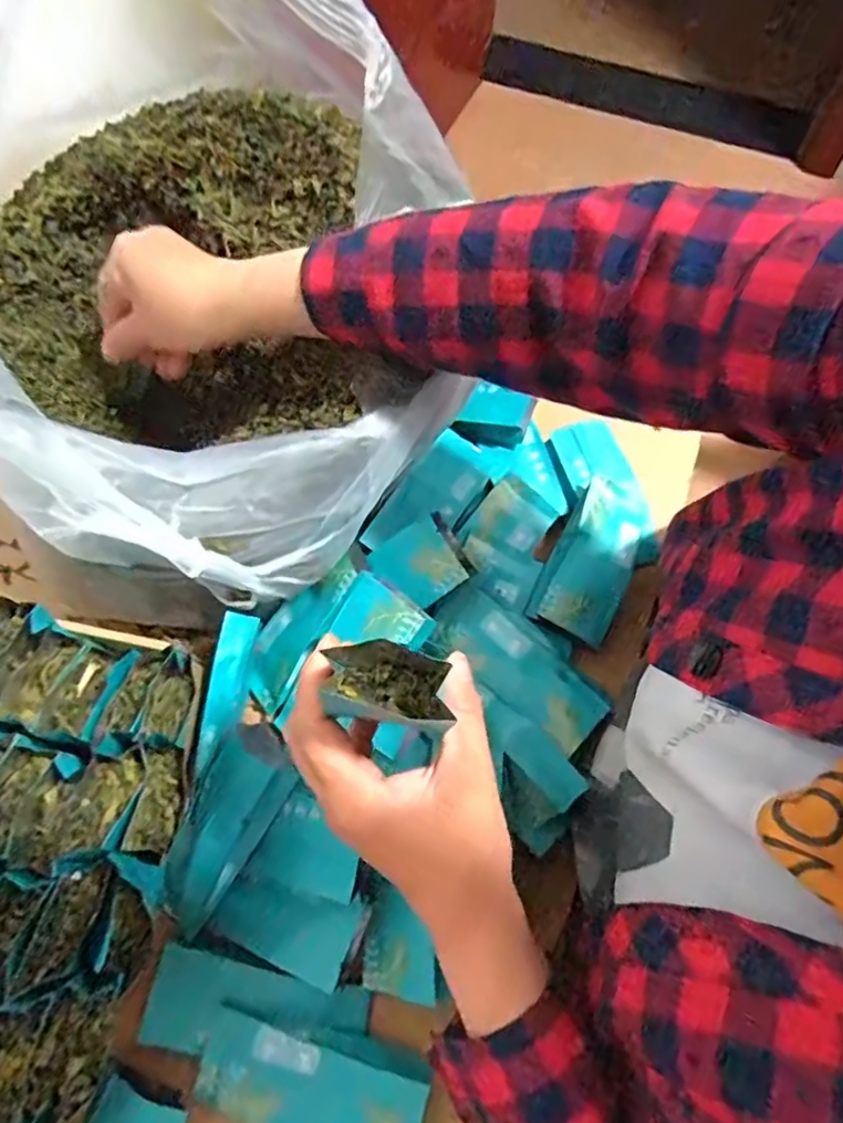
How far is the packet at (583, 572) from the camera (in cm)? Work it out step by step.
Endpoints: (623, 489), (554, 627)
Physical size ≈ 11.7 cm
Size in pixels = √((623 - 554)² + (627 - 489)²) = 154 px
Focal length ≈ 640 px
Distance from the camera = focal length · physical size / size in pixels = 640 · 11.7 / 154 = 48.6 cm
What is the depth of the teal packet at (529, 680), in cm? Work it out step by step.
Endpoints: (439, 604), (599, 724)
Physical size ≈ 13.9 cm
Size in pixels = √((599 - 439)² + (724 - 604)²) = 200 px
Distance from the camera = focal length · physical size / size in pixels = 640 · 13.9 / 200 = 44.5 cm
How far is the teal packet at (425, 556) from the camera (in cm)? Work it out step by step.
Endpoints: (375, 577), (446, 527)
Physical size ≈ 6.2 cm
Size in pixels = √((446 - 375)² + (577 - 527)²) = 87 px
Distance from the camera = focal length · physical size / size in pixels = 640 · 6.2 / 87 = 45.6 cm
